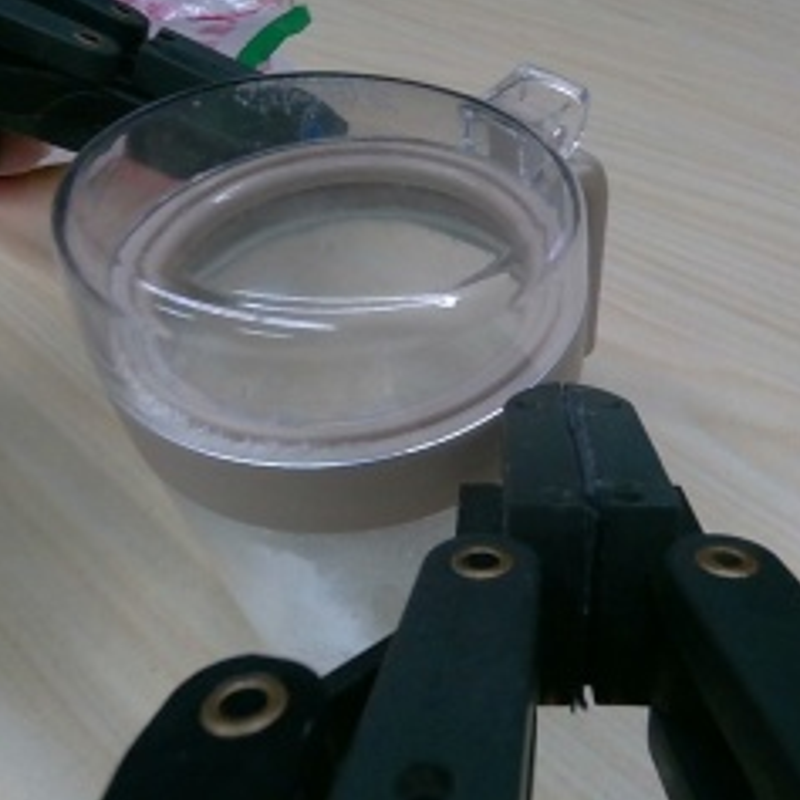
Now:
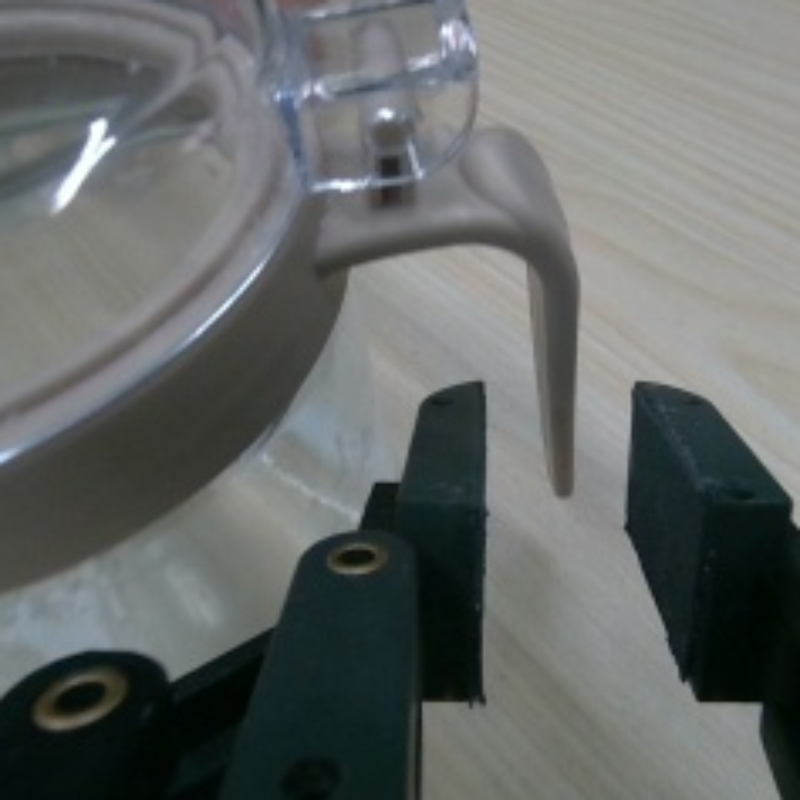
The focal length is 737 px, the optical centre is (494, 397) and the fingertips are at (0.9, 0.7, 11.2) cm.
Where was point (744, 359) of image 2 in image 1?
[704, 417]
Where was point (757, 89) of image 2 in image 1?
[683, 187]
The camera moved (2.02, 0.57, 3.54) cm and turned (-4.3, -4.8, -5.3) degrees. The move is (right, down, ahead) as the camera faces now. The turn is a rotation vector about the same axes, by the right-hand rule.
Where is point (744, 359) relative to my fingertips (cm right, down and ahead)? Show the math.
Same point in image 1: (704, 417)
Lens distortion: small
With the camera's turn undone = (704, 417) rotated by (4.3, 4.8, 5.3) degrees = (772, 384)
Parallax in x = 772 − 744 = 28 px
Pixels from centre = 772 − 494 = 278 px
Depth = (focal length × move right − pixels from centre × move ahead) / parallax = (737 × 2.02 − 278 × 3.54) / 28 = (1488.74 − 984.12) / 28 = 504.62 / 28 = 18.0 cm
Right of the camera = (x − centre x) × depth / focal length = (744 − 494) × 18.0 / 737 = 6.1 cm
Down from the camera = (y − centre y) × depth / focal length = (359 − 397) × 18.0 / 737 = -0.9 cm
Offset = (right, down, depth) − fingertips = (6.1, -0.9, 18.0) − (0.9, 0.7, 11.2) = (5.2, -1.6, 6.8) cm
Would the fingertips close on that exact spot? no
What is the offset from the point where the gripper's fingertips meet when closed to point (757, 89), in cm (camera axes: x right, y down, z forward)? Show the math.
Same point in image 1: (683, 187)
Lens distortion: small
With the camera's turn undone = (683, 187) rotated by (4.3, 4.8, 5.3) degrees = (778, 142)
Parallax in y = 142 − 89 = 53 px
Pixels from centre = 142 − 397 = -255 px
Depth = (focal length × move down − pixels from centre × move ahead) / parallax = (737 × 0.57 − (-255) × 3.54) / 53 = (420.09 − (-902.7)) / 53 = 1322.79 / 53 = 25.0 cm
Right of the camera = (x − centre x) × depth / focal length = (757 − 494) × 25.0 / 737 = 8.9 cm
Down from the camera = (y − centre y) × depth / focal length = (89 − 397) × 25.0 / 737 = -10.4 cm
Offset = (right, down, depth) − fingertips = (8.9, -10.4, 25.0) − (0.9, 0.7, 11.2) = (8.0, -11.1, 13.8) cm
Would the fingertips close on that exact spot? no
